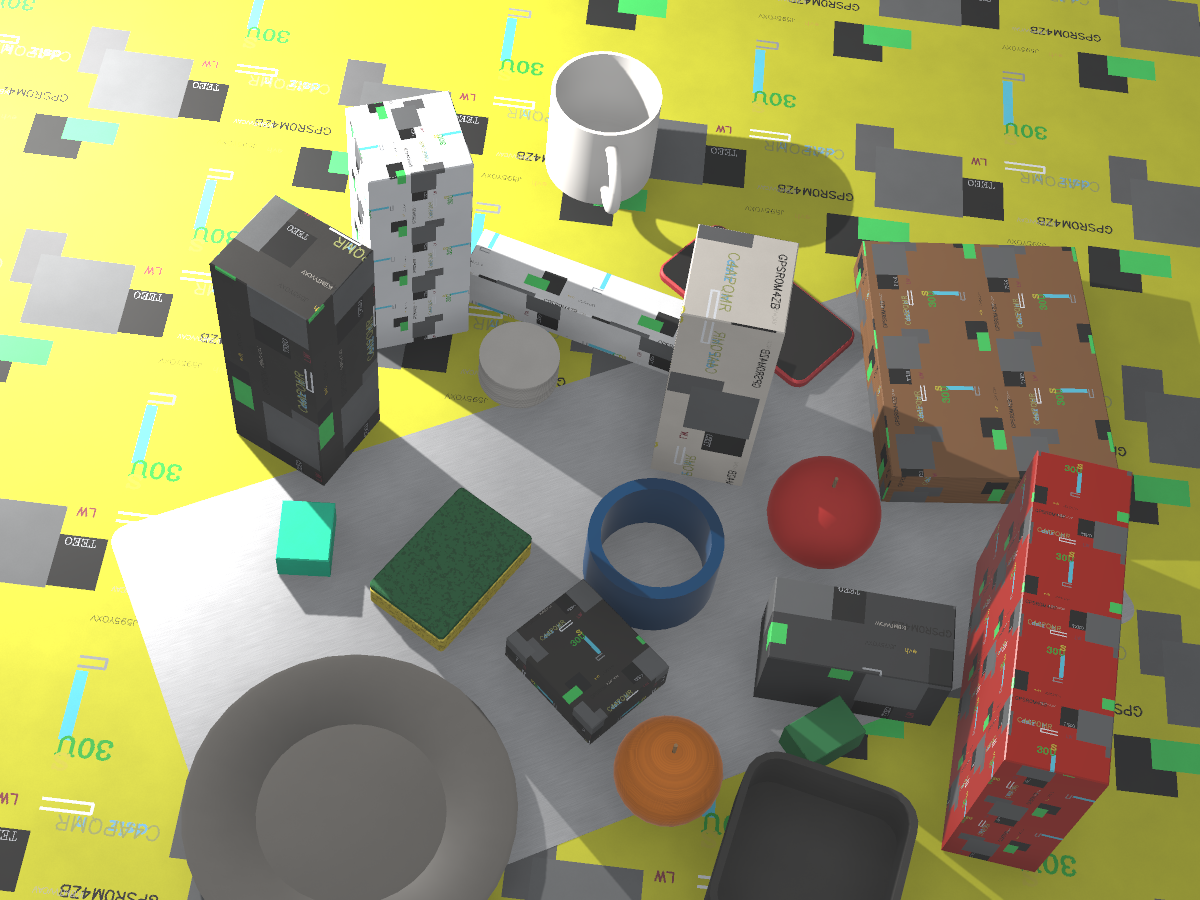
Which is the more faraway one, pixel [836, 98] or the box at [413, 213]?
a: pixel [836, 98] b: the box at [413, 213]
a
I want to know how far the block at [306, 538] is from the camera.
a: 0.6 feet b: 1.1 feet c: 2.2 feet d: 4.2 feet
d
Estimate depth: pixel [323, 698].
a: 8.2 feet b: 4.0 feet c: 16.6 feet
b
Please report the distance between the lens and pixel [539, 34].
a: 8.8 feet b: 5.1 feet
b
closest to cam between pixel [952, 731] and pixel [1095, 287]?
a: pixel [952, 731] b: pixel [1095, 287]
a
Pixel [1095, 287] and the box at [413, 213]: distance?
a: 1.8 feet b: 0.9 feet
a
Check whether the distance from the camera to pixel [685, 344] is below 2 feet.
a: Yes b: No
b
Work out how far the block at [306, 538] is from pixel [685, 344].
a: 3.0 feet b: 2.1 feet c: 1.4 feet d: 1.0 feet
d
